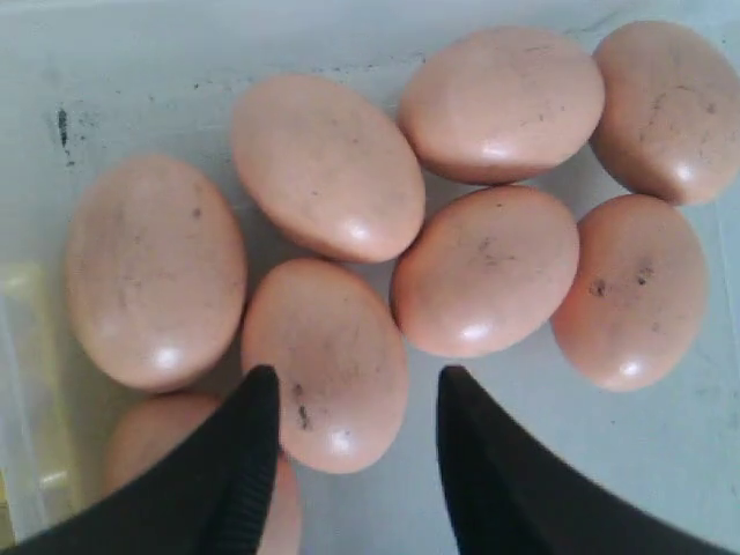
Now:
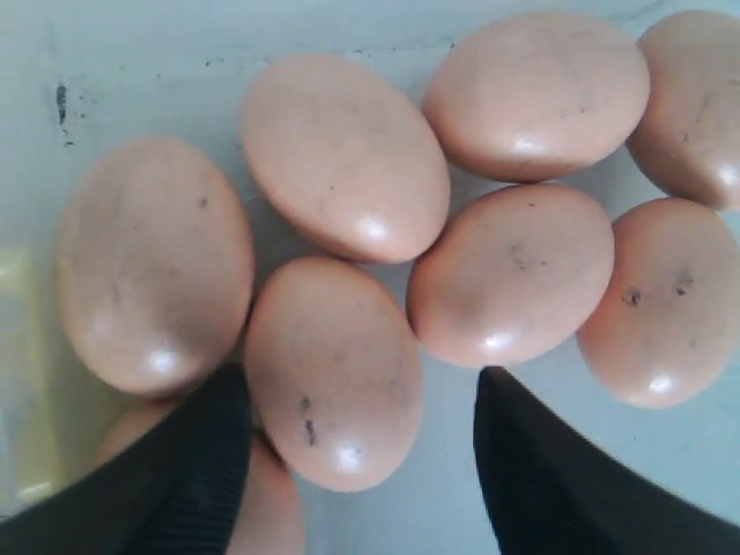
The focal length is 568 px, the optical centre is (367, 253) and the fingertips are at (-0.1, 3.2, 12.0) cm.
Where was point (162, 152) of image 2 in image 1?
[157, 168]
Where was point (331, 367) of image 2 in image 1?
[321, 358]
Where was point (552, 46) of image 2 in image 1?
[510, 61]
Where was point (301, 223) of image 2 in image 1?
[289, 228]
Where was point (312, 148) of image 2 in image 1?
[296, 159]
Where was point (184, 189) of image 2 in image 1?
[179, 201]
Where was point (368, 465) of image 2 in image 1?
[359, 447]
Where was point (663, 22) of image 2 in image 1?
[615, 33]
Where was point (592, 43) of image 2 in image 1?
[547, 57]
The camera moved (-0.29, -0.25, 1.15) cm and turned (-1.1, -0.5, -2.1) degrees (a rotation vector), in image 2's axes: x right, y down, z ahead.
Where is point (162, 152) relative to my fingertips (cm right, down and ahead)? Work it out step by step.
Match in image 1: (157, 168)
Lens distortion: small
Without the rotation = (157, 168) rotated by (1.1, 0.5, 2.1) degrees = (165, 150)
Disparity in x = 165 - 162 = 3 px, too small to triangulate
Depth by eye ≈ 12.1 cm
Right of the camera = (x - centre x) · depth / focal length = (162 - 367) · 12.1 / 568 = -4.4 cm
Down from the camera = (y - centre y) · depth / focal length = (152 - 253) · 12.1 / 568 = -2.2 cm
Offset = (right, down, depth) - fingertips = (-4.4, -2.2, 12.1) - (-0.1, 3.2, 12.0) = (-4.3, -5.4, 0.1) cm
Between the fingers? no
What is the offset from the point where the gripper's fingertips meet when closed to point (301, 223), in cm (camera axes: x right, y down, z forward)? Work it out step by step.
Match in image 1: (289, 228)
Lens distortion: small
Without the rotation = (289, 228) rotated by (1.1, 0.5, 2.1) degrees = (295, 214)
Disparity in y = 214 - 223 = -9 px, too small to triangulate
Depth by eye ≈ 12.6 cm
Right of the camera = (x - centre x) · depth / focal length = (301 - 367) · 12.6 / 568 = -1.5 cm
Down from the camera = (y - centre y) · depth / focal length = (223 - 253) · 12.6 / 568 = -0.7 cm
Offset = (right, down, depth) - fingertips = (-1.5, -0.7, 12.6) - (-0.1, 3.2, 12.0) = (-1.4, -3.9, 0.6) cm
Between the fingers? no
